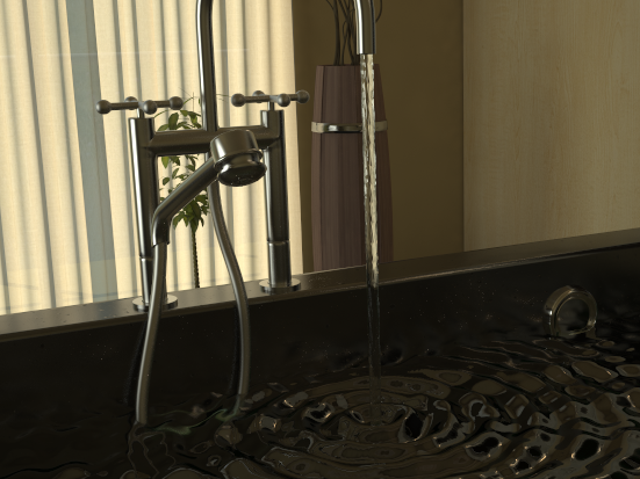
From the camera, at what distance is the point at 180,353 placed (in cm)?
125

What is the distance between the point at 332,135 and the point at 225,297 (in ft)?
5.43

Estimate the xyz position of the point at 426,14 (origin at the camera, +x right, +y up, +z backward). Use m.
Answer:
(0.39, 0.83, -3.80)

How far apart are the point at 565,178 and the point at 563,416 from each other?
233 cm

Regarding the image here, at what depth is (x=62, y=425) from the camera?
3.94 feet

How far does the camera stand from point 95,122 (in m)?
3.33

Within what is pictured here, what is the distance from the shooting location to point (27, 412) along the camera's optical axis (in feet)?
3.88

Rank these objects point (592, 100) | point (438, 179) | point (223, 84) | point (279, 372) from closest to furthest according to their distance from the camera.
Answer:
point (279, 372)
point (592, 100)
point (223, 84)
point (438, 179)

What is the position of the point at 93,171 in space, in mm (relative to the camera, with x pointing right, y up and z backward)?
(-721, 217, -3372)

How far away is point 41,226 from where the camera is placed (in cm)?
333

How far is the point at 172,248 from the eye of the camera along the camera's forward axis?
3.52 m

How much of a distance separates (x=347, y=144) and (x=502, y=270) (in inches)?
59.2

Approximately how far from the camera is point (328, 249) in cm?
296

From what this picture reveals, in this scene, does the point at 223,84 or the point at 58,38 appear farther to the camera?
the point at 223,84

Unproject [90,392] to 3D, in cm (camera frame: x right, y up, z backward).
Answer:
(-26, -18, -121)

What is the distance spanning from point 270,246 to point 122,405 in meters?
0.27

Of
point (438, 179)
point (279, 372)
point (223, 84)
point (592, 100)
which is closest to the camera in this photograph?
point (279, 372)

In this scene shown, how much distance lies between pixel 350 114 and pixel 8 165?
110 cm

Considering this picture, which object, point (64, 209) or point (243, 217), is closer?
point (64, 209)

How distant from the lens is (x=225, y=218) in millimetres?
3581

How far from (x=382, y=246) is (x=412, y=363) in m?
1.59

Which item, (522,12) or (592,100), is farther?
(522,12)

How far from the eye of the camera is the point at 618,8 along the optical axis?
10.1 ft
